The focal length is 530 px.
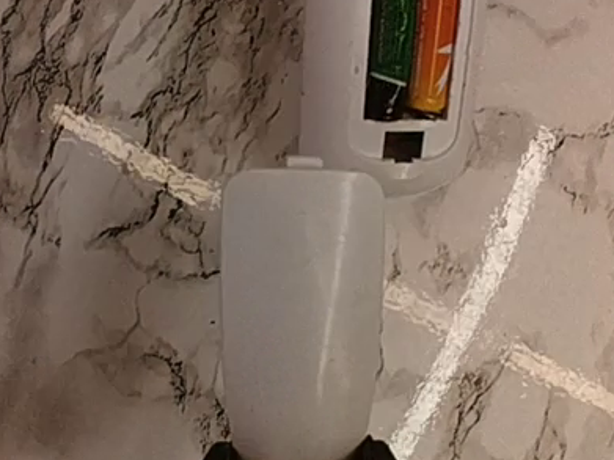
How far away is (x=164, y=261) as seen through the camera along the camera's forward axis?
0.534 feet

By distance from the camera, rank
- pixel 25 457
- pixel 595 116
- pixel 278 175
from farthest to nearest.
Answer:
pixel 595 116
pixel 25 457
pixel 278 175

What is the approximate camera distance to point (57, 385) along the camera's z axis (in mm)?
158

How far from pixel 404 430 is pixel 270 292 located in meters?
0.107

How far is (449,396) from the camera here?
6.69 inches

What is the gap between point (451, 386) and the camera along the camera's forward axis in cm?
17.0

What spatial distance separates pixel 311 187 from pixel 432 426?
0.394ft

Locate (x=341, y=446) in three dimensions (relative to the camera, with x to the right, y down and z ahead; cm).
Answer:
(0.6, 3.9, 8.9)

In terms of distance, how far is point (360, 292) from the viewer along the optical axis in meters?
0.087

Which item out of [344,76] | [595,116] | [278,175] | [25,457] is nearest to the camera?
[278,175]

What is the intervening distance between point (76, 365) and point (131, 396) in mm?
21

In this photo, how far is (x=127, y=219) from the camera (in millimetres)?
162

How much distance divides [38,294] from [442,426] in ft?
0.465

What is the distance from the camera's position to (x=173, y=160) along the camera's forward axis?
0.537 ft

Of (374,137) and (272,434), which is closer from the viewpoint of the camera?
(272,434)

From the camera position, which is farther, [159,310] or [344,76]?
[159,310]

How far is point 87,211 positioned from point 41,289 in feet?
0.100

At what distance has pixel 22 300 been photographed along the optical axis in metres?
0.158

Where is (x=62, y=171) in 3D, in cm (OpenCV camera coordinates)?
(-8.0, -1.8, 16.0)

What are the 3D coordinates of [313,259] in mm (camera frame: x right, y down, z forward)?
(1, 5, 85)

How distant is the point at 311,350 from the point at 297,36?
11.8cm

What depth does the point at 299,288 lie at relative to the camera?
0.085 metres
